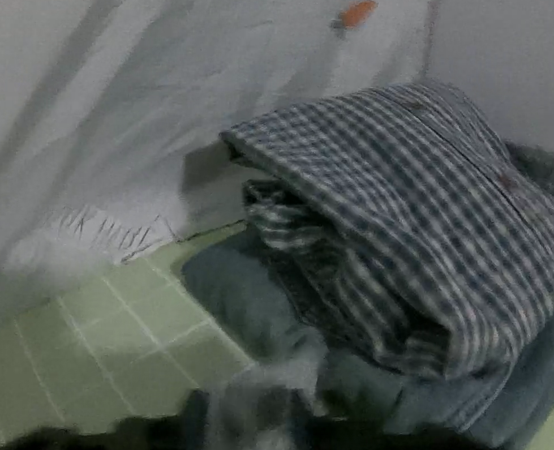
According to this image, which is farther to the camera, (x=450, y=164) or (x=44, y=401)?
(x=450, y=164)

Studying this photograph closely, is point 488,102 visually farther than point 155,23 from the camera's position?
Yes

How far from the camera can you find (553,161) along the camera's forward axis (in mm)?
280

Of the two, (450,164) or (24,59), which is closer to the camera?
(24,59)

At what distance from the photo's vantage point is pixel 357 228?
20.0 centimetres

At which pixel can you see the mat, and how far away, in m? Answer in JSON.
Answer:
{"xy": [105, 343], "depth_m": 0.236}

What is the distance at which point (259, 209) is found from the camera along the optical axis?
0.782 feet

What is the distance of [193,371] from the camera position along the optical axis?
0.23 m

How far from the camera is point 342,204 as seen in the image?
20.8cm

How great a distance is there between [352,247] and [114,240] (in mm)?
198

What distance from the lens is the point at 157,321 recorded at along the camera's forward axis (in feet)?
0.84

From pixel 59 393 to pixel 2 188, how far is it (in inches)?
5.34

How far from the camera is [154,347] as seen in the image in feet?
0.78

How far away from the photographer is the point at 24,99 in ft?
0.68

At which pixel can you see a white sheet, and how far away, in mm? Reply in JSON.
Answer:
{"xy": [71, 72], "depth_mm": 224}

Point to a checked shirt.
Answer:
(411, 219)

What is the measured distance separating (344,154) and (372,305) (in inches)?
4.49

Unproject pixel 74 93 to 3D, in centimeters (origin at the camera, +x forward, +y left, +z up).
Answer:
(23.5, 12.5, 8.8)

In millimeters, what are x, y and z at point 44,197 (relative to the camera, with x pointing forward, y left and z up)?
(260, 161, 24)

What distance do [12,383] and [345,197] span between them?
220mm
